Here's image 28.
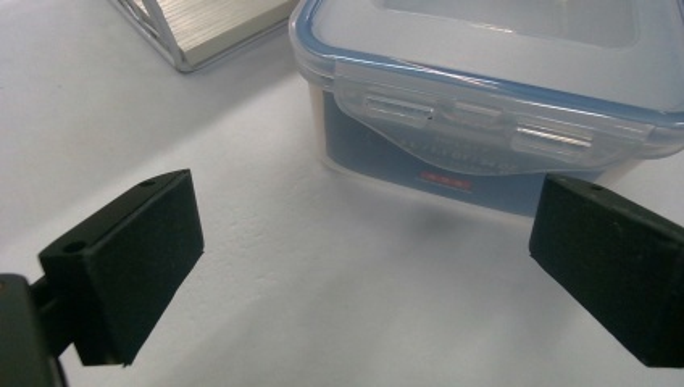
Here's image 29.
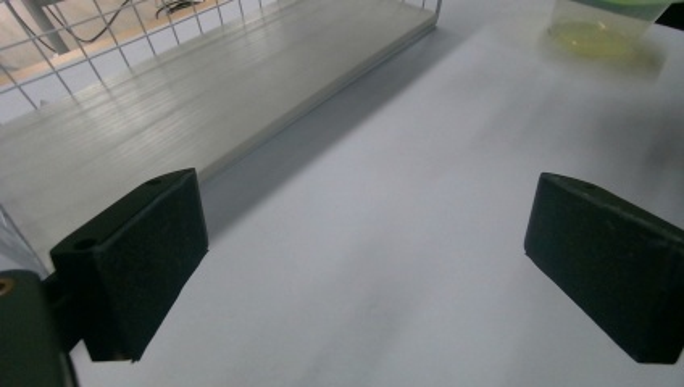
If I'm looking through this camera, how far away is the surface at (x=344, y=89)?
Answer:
12.1 inches
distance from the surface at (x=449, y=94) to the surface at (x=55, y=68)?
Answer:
14.0 inches
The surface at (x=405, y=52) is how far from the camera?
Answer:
13.6 inches
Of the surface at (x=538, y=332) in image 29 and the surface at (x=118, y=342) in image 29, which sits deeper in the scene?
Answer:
the surface at (x=538, y=332) in image 29
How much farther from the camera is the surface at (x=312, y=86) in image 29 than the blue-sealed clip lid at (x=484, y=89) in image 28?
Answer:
7.2 inches
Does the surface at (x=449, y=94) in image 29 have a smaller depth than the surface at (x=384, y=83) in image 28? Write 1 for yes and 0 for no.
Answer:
0
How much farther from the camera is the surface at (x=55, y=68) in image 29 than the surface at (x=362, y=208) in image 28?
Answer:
6.5 inches
